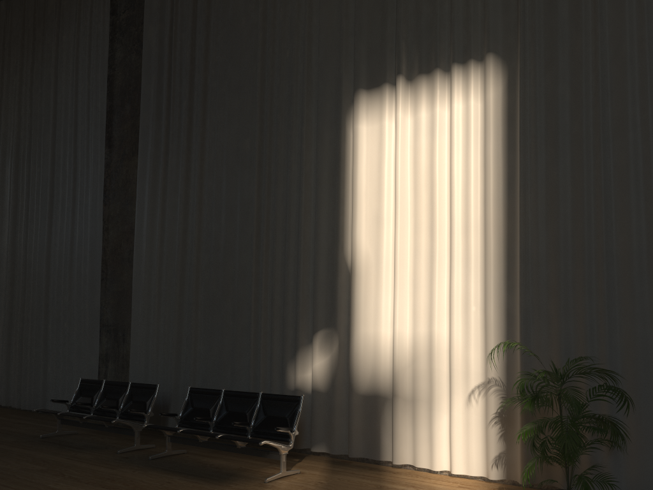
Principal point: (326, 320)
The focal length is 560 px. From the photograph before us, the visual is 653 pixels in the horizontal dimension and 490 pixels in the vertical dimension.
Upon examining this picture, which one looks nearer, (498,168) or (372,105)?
(498,168)

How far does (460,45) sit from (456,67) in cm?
24

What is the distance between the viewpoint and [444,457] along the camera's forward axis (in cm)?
597

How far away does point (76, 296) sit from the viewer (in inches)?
388

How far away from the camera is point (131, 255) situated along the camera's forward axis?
936 cm

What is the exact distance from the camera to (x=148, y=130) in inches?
355

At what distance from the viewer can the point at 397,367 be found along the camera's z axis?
6195mm

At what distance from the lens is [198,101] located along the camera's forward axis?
8.40 m

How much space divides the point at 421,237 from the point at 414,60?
204 cm

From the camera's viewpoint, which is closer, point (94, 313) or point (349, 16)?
point (349, 16)

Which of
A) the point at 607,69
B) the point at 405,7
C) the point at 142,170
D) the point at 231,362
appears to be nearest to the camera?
the point at 607,69

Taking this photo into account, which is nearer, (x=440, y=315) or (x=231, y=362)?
(x=440, y=315)

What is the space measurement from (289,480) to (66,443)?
3.68m

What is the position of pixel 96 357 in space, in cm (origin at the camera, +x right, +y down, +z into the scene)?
(-392, 63, 955)

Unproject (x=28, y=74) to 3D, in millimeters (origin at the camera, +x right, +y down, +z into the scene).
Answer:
(-5979, -4941, 11239)

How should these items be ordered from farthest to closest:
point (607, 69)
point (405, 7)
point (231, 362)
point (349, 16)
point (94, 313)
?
point (94, 313) > point (231, 362) > point (349, 16) > point (405, 7) > point (607, 69)

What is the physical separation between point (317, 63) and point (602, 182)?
3.94m

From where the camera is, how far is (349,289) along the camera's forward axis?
22.2 feet

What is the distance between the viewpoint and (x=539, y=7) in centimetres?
560

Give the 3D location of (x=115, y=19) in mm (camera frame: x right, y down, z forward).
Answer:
(-3747, -5339, 9933)

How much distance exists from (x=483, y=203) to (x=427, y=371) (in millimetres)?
1857

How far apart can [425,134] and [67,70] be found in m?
7.68

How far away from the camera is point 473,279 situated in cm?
583
